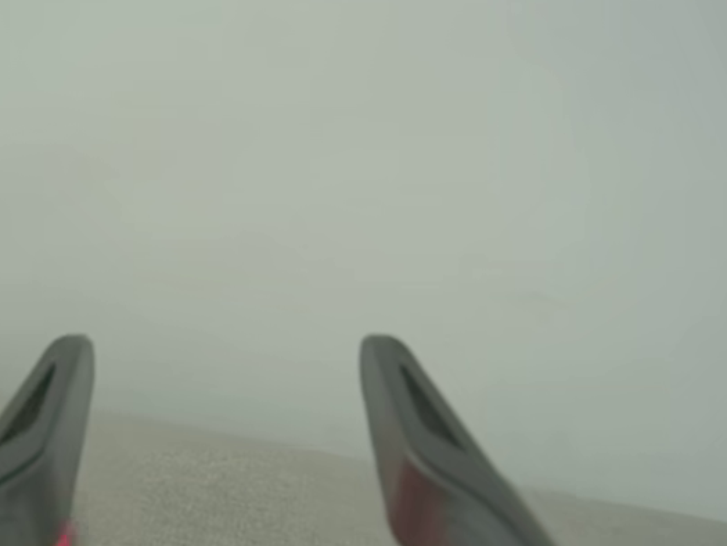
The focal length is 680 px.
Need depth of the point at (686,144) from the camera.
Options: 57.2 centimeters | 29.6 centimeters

57.2 centimeters

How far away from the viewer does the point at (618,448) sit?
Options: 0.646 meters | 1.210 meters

0.646 meters

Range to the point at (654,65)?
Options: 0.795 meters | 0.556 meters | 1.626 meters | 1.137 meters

0.556 meters

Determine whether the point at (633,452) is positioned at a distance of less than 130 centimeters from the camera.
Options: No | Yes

Yes

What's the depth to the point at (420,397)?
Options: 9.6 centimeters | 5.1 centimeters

9.6 centimeters

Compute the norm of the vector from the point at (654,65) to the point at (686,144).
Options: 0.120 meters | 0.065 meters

0.065 meters

